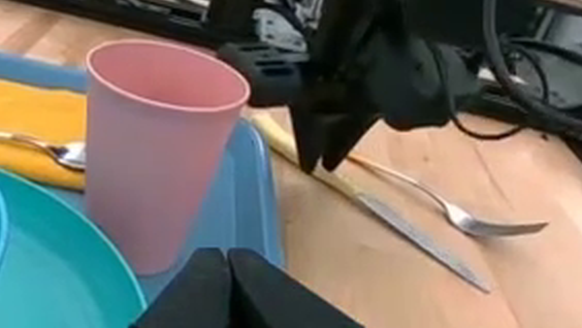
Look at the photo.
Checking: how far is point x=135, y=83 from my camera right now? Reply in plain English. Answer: From the lens, point x=135, y=83 is about 0.34 m away.
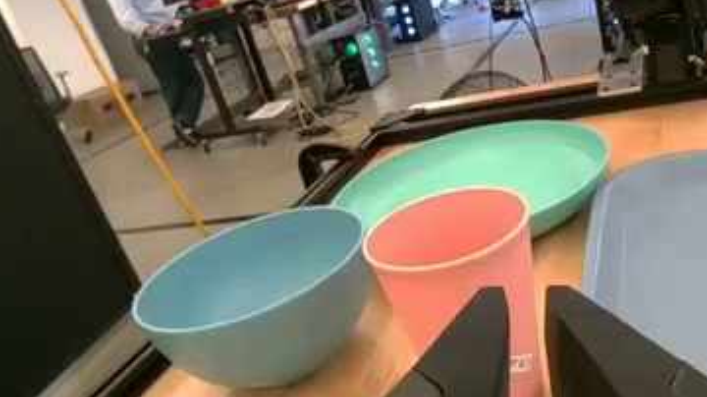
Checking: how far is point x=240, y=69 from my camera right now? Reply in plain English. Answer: From the lens, point x=240, y=69 is about 4.60 m away.
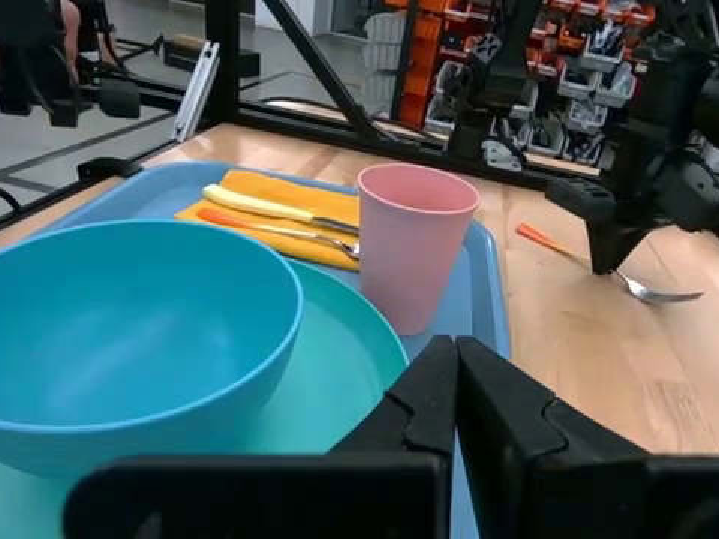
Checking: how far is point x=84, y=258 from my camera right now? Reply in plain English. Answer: From the lens, point x=84, y=258 is about 0.27 m away.
